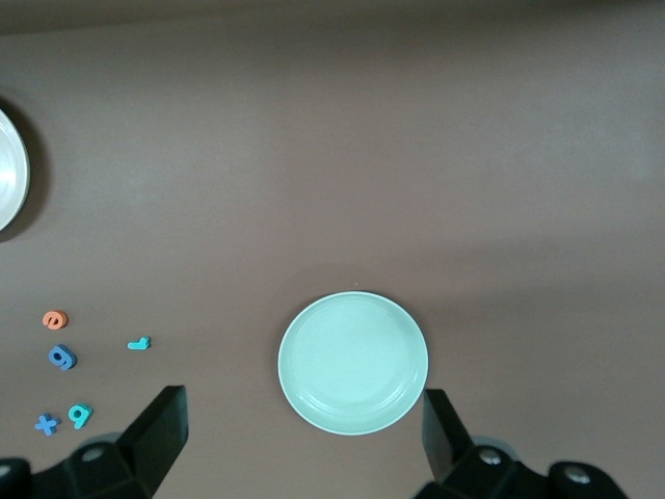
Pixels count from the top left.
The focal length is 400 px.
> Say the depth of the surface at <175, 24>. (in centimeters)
about 49.2 centimeters
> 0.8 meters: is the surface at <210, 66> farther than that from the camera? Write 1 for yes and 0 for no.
0
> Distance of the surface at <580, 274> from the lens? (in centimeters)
about 54.2 centimeters
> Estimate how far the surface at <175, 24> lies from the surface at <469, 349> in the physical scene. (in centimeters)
about 56.9 centimeters
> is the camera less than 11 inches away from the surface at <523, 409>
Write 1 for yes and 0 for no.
0
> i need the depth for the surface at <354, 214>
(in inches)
about 20.7 inches
